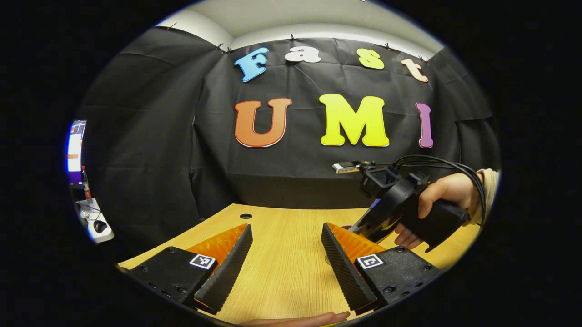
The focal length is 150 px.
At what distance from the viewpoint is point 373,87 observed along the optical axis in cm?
58.4

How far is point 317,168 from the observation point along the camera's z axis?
64.3cm

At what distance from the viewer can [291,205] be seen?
0.663m

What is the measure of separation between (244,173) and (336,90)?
659 millimetres

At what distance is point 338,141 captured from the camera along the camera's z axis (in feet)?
2.092

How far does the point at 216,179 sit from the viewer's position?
2.196 feet

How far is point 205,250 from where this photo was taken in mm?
79

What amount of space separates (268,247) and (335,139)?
565 mm

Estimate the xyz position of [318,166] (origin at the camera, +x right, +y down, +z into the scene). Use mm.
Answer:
(128, -1, 643)

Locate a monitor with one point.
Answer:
[74,152]

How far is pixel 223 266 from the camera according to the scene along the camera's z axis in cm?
6.5

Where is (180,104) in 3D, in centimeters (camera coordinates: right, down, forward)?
(-53.4, -35.0, 49.5)

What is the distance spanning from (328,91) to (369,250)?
0.758 m

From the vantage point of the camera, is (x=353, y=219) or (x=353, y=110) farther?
(x=353, y=110)

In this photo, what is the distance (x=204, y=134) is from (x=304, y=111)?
1.674ft

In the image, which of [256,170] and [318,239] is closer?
[318,239]

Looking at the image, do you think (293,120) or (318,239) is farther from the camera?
(293,120)

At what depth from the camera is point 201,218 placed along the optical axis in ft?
2.123
